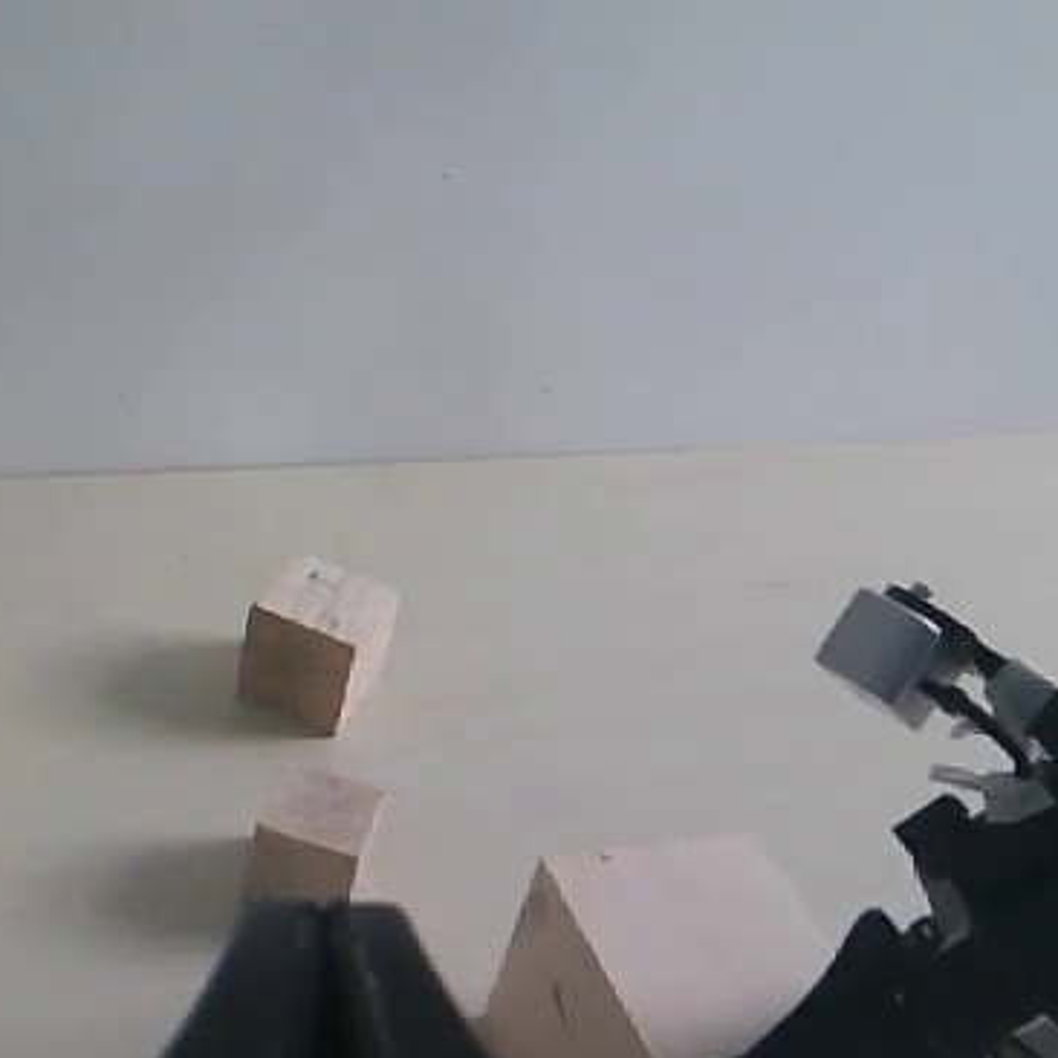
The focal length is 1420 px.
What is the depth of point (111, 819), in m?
0.538
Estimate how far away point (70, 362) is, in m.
0.688
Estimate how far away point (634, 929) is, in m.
0.427
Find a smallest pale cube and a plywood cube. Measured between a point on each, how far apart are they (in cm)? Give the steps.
Smallest pale cube: pixel (310, 839), depth ≈ 49.0 cm
Plywood cube: pixel (316, 634), depth ≈ 57.7 cm
Difference across the image ≈ 7.1 cm
Depth difference = 57.7 − 49.0 = 8.7 cm
Distance = √(difference across the image² + depth difference²) = √(7.1² + 8.7²) = 11.2 cm
